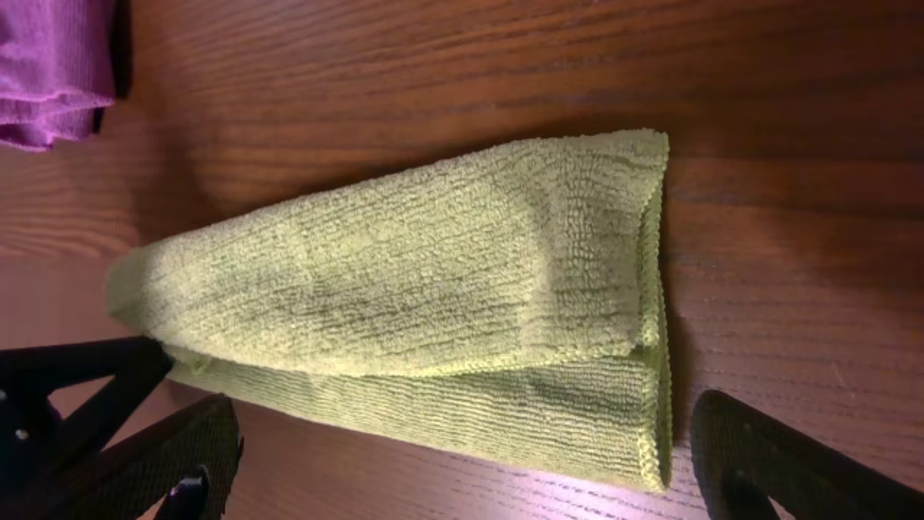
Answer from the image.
1. In the wrist image, what vertical offset does the magenta cloth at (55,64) have from the end effector's pointing axis? Tell me briefly.
6.1 centimetres up in the tool frame.
2. does the gripper need to shift left to line up with the magenta cloth
(Y/N)
Y
3. Along the tool's pointing axis, how far past the tip is the magenta cloth? Tell me briefly.
25.1 centimetres or so.
